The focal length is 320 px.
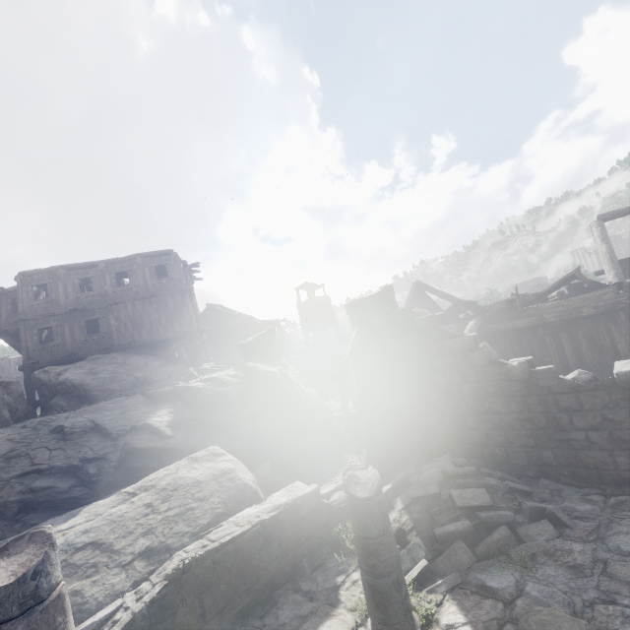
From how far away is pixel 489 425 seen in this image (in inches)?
320

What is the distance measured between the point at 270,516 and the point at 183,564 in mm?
1721

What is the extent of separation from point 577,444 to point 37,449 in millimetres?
15939

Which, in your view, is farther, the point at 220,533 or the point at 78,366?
the point at 78,366

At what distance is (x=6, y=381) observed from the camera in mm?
14398

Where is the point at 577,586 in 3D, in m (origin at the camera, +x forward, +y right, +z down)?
(4.55, 3.79, 3.92)

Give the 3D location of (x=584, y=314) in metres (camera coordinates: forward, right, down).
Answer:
(11.34, 9.69, -0.02)

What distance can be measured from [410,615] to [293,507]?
282 cm

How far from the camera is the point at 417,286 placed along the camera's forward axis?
2064 cm

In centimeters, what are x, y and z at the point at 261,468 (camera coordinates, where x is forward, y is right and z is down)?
(1220, -208, 593)

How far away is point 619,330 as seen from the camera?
35.3 ft

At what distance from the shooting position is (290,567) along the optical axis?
6.23 metres

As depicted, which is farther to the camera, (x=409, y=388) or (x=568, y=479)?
(x=409, y=388)

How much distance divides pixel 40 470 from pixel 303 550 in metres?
9.58

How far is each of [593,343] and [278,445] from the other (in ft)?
42.2

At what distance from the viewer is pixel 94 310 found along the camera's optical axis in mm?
19641

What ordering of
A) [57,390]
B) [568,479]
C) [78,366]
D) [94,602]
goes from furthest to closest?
[78,366], [57,390], [568,479], [94,602]

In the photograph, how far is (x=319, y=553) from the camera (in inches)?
259

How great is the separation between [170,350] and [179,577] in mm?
16870

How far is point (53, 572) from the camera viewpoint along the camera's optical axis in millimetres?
2285

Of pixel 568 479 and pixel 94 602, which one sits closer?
pixel 94 602

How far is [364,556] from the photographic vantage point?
14.6 feet

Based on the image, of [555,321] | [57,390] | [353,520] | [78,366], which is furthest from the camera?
[78,366]
